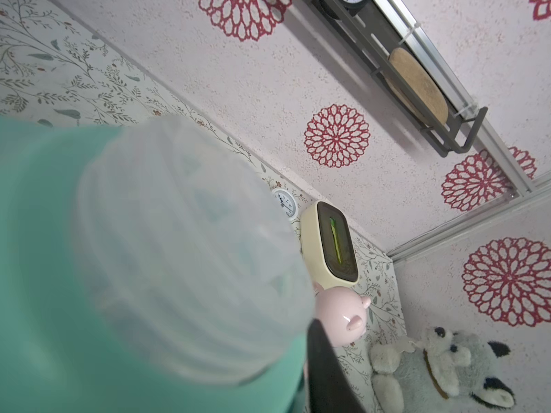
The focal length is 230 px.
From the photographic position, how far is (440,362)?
16.10 inches

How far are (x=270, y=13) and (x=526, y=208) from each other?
779 mm

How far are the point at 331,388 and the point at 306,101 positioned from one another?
0.592 m

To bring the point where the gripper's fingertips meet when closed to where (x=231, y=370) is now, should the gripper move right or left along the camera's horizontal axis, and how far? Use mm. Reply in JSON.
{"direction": "left", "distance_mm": 20}

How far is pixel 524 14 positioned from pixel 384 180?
40.7cm

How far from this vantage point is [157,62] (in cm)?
57.5

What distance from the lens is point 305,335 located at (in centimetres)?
8.6

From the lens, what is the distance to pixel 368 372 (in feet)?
1.642

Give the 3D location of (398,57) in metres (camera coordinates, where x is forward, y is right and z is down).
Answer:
(0.387, 0.216, -0.244)

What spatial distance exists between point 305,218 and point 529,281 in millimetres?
537

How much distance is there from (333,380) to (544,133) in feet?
2.546

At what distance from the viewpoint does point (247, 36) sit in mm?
511

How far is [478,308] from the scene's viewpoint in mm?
554

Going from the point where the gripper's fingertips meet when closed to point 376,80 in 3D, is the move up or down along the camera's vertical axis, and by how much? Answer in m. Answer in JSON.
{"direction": "up", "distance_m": 0.270}

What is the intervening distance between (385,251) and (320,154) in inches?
18.30

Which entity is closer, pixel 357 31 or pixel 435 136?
pixel 357 31

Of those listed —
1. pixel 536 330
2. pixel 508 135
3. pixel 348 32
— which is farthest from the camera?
pixel 508 135

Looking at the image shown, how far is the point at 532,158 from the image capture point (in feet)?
1.748

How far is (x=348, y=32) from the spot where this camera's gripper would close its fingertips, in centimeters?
49.1

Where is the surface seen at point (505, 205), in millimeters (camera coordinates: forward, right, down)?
(599, 643, -1)

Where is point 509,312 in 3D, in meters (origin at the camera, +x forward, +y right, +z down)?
(0.503, 0.545, 0.231)

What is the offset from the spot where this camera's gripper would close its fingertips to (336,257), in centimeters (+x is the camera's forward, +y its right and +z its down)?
(42.2, 13.4, 5.9)

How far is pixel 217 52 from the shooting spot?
541 millimetres

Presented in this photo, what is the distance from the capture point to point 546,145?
1.672 ft

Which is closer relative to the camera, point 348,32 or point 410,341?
point 348,32

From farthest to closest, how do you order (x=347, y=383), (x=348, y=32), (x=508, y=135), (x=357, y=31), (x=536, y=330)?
(x=508, y=135)
(x=536, y=330)
(x=348, y=32)
(x=357, y=31)
(x=347, y=383)

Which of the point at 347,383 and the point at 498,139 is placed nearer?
the point at 347,383
